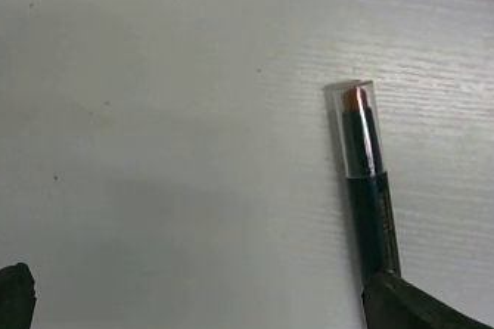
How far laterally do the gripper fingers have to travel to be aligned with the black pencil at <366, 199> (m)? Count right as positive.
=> 0.064
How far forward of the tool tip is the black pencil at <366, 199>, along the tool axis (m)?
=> 0.068
